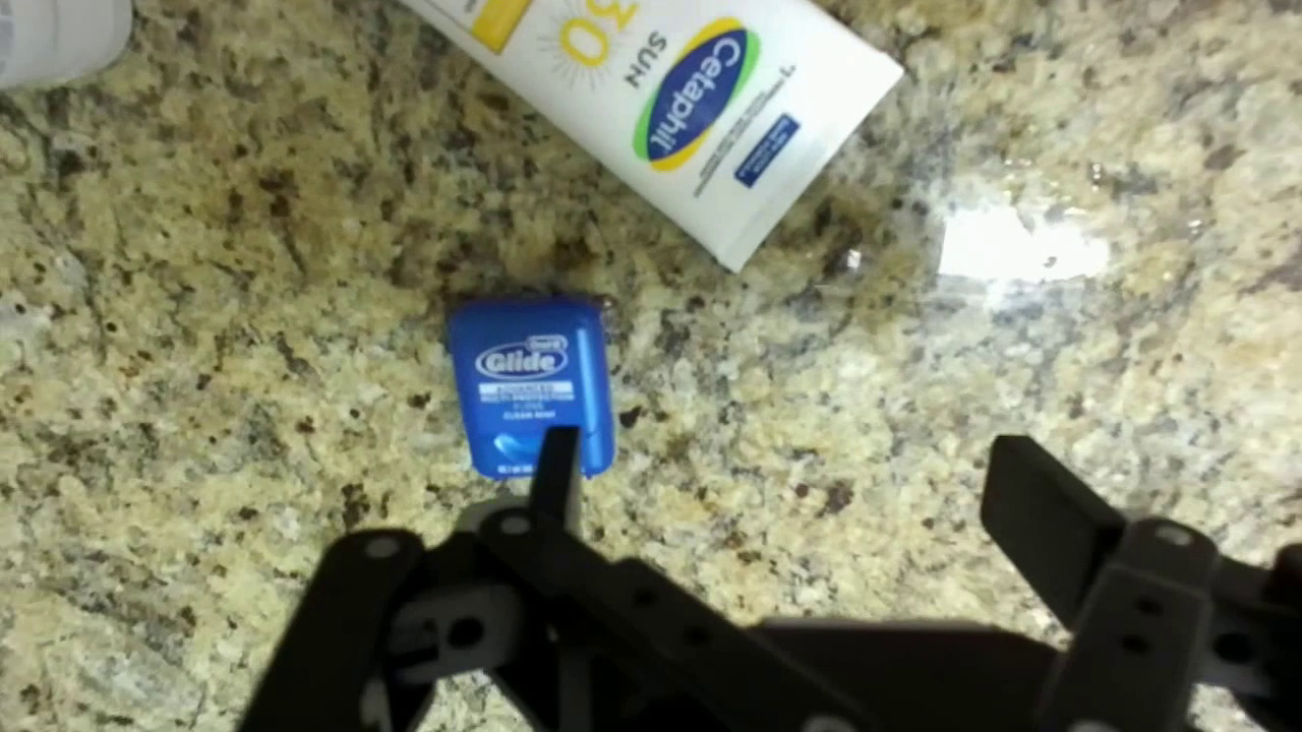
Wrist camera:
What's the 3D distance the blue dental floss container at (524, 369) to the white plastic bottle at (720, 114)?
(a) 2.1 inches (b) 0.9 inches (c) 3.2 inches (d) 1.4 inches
c
